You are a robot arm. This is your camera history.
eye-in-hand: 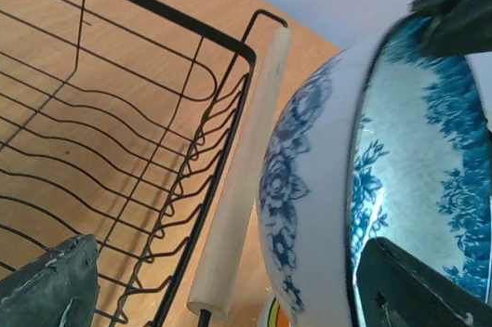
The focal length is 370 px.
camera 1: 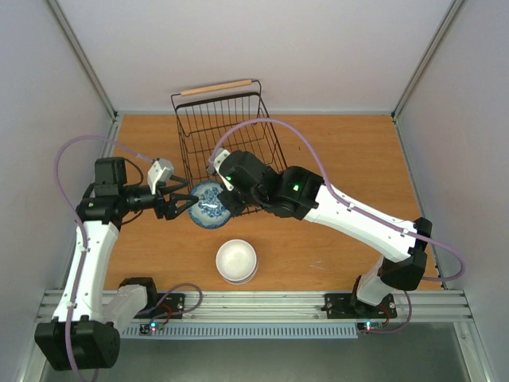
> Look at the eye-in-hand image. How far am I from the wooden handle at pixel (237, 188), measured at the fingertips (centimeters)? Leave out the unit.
10.3
